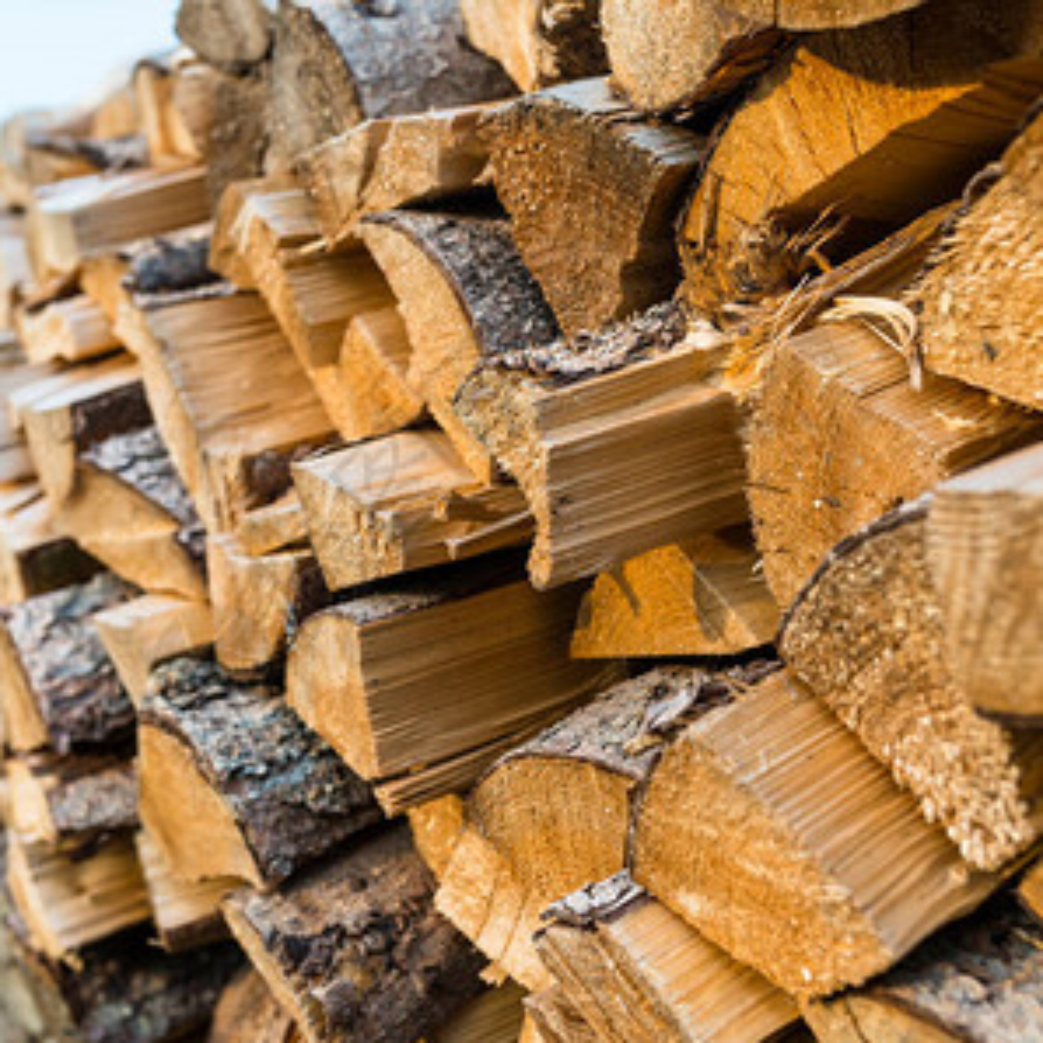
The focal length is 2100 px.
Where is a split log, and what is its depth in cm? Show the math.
Pixel: (796, 845)
Opposite edges: (663, 757), (929, 932)
Apparent size = sqrt((929 - 663)^2 + (932 - 757)^2) = 318 px
Physical size ≈ 13.0 cm
Distance = focal length * physical size / apparent size = 2100 * 13.0 / 318 = 85.8 cm
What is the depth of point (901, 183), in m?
0.92
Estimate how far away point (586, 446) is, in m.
0.93
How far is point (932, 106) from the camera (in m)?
0.85
